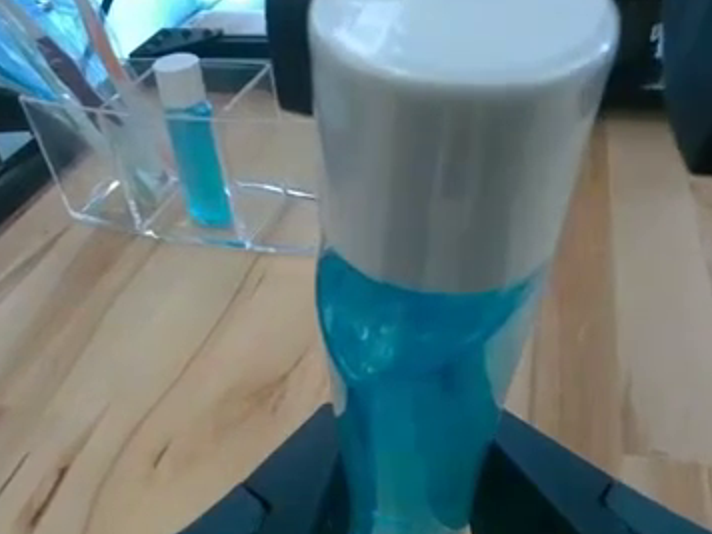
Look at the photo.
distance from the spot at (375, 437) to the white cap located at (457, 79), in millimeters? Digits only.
41
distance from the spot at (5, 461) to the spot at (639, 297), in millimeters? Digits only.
290
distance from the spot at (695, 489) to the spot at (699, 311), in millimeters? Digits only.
98
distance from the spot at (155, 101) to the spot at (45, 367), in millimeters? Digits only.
147
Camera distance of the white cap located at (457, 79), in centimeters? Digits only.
4.2
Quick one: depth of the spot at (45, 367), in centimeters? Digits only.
30.1
